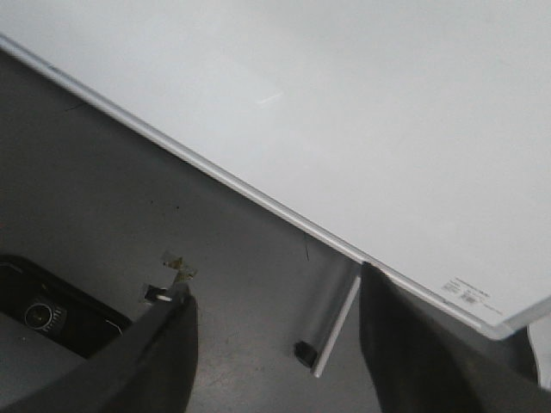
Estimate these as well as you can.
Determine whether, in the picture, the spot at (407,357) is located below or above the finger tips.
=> below
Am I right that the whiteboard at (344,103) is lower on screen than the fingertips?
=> no
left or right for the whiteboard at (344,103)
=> right
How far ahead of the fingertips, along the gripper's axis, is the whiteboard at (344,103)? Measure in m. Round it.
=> 0.29
